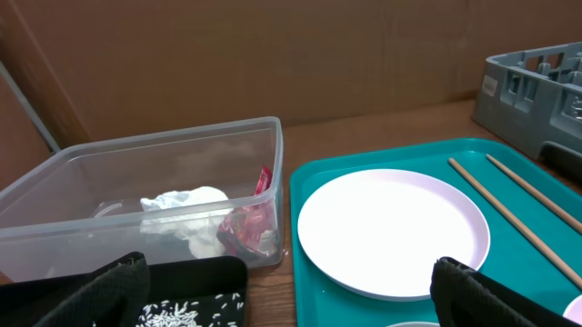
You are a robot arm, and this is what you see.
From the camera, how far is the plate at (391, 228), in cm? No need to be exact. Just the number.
32

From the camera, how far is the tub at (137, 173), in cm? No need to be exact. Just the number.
43

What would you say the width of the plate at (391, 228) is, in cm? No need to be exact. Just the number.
18

